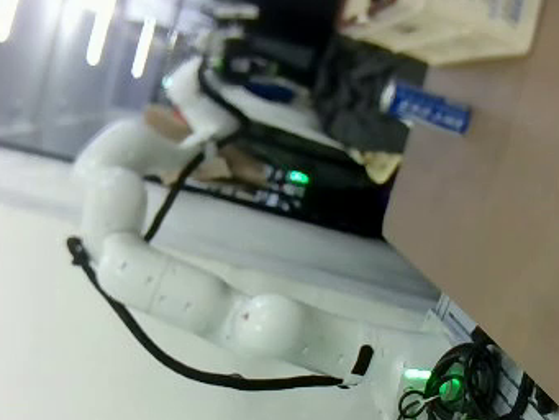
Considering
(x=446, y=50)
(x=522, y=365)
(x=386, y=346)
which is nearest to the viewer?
(x=522, y=365)

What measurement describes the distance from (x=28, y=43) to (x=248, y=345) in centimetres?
198.7

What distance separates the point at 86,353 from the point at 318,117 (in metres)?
0.94

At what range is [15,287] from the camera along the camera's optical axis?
1573 mm

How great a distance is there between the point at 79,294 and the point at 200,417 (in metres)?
0.50

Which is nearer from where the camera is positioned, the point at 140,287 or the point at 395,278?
the point at 140,287

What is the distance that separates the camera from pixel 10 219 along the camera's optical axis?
5.044ft

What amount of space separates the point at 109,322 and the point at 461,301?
112.5 centimetres

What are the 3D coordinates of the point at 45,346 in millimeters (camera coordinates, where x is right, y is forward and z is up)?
(-677, 1608, -388)

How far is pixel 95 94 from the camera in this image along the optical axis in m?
2.62

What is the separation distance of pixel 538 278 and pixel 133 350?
1.27 metres

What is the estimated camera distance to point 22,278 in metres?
1.57

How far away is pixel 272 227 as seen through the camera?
1.83 metres

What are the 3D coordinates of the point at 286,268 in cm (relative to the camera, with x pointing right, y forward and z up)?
(1.9, 172.2, -16.7)

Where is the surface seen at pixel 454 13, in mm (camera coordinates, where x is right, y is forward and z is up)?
(216, 695, 244)

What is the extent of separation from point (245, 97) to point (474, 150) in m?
0.90

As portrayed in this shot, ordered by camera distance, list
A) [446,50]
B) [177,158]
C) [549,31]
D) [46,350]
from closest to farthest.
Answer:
[549,31] → [446,50] → [177,158] → [46,350]

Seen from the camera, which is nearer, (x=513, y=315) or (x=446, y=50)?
(x=513, y=315)

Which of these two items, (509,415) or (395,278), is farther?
(395,278)

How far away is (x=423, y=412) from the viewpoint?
0.94 m

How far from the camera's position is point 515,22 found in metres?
0.71

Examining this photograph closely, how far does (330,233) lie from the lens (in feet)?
6.09

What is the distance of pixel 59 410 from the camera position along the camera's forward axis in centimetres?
164.5
